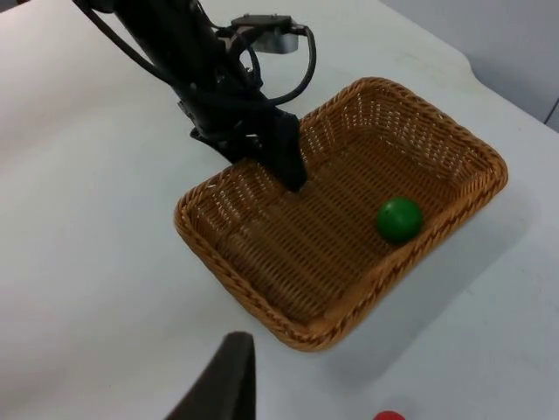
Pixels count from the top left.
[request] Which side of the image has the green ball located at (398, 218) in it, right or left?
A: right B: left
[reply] A
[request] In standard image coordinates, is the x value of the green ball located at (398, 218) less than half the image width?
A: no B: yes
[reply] A
